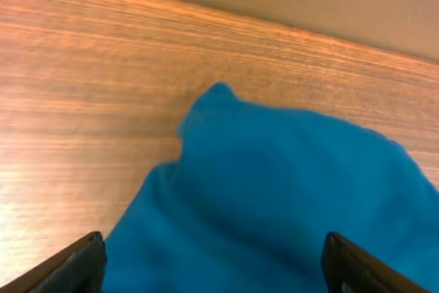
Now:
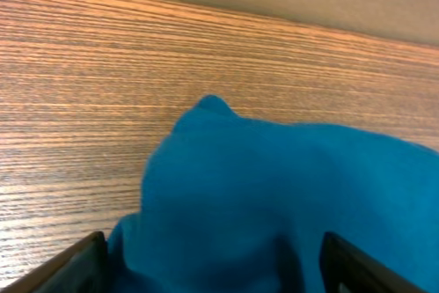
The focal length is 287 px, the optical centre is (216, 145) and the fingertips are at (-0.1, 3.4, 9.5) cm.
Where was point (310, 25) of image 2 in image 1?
[301, 30]
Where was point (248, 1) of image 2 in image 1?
[253, 8]
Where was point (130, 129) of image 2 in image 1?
[159, 104]
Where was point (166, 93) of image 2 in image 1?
[187, 79]
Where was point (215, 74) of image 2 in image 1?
[223, 66]
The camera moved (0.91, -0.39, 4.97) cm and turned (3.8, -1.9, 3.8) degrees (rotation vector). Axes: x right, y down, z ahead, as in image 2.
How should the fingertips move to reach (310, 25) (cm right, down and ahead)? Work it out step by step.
Match in image 1: (301, 30)
Lens distortion: small
With the camera's turn undone = (301, 30) rotated by (-3.8, 1.9, -3.8) degrees = (302, 45)
Shift in y = 45 - 25 = 20 px
Pixels from centre = 45 - 145 = -100 px
Depth = (focal length × move down - pixels from centre × move ahead) / shift = (287 × (-0.39) - (-100) × 4.97) / 20 = (-111.93 - (-497)) / 20 = 385.07 / 20 = 19.3 cm
Right of the camera = (x - centre x) × depth / focal length = (310 - 216) × 19.3 / 287 = 6.3 cm
Down from the camera = (y - centre y) × depth / focal length = (25 - 145) × 19.3 / 287 = -8.1 cm
From the fingertips = (right, down, depth) - fingertips = (6.3, -8.1, 19.3) - (-0.1, 3.4, 9.5) = (6.4, -11.5, 9.8) cm
Between the fingers? no
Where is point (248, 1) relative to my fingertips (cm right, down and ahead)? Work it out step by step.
Match in image 1: (253, 8)
Lens distortion: small
With the camera's turn undone = (253, 8) rotated by (-3.8, 1.9, -3.8) degrees = (253, 28)
Shift in y = 28 - 1 = 27 px
Pixels from centre = 28 - 145 = -117 px
Depth = (focal length × move down - pixels from centre × move ahead) / shift = (287 × (-0.39) - (-117) × 4.97) / 27 = (-111.93 - (-581.49)) / 27 = 469.56 / 27 = 17.4 cm
Right of the camera = (x - centre x) × depth / focal length = (248 - 216) × 17.4 / 287 = 1.9 cm
Down from the camera = (y - centre y) × depth / focal length = (1 - 145) × 17.4 / 287 = -8.7 cm
From the fingertips = (right, down, depth) - fingertips = (1.9, -8.7, 17.4) - (-0.1, 3.4, 9.5) = (2.0, -12.1, 7.9) cm
Between the fingers? no
